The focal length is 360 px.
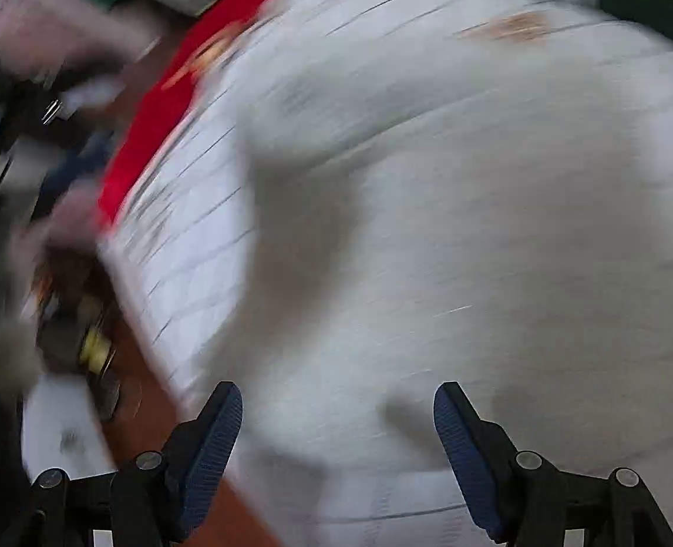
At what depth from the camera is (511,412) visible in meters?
0.163

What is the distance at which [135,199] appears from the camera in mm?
539

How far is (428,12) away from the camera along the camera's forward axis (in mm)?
264

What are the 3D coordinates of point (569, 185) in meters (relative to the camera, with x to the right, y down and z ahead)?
(0.137, -0.053, 0.175)

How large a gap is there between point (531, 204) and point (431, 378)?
116mm

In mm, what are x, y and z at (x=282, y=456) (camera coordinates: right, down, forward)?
(-38, 127, 228)

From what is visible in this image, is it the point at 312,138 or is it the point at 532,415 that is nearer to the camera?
the point at 532,415

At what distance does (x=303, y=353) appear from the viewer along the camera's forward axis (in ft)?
0.793

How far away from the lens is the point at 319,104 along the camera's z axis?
1.026 ft

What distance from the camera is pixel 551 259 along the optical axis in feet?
0.568

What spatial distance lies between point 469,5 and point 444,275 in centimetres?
25.2

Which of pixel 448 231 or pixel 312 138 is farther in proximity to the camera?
pixel 312 138

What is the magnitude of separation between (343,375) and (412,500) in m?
0.088

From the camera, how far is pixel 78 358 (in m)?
1.514

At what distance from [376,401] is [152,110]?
2.343 feet

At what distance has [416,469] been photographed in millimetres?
172

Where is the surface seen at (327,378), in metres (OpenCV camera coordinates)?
(-0.006, 0.066, 0.222)

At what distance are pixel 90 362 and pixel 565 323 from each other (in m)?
2.018

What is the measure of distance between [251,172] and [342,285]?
172 mm

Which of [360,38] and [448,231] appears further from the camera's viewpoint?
[360,38]

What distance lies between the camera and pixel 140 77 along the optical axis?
145.6cm

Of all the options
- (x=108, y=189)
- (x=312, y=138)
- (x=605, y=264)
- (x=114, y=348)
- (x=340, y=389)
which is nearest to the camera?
(x=605, y=264)

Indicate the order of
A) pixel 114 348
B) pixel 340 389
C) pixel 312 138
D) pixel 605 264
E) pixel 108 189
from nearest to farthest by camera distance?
pixel 605 264, pixel 340 389, pixel 312 138, pixel 108 189, pixel 114 348
